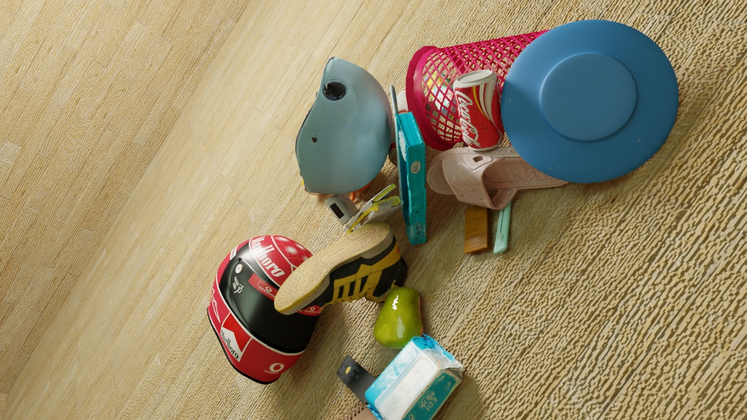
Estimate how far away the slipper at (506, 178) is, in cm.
81.1
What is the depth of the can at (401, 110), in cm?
107.9
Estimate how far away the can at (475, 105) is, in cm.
78.2
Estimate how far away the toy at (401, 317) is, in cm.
87.8
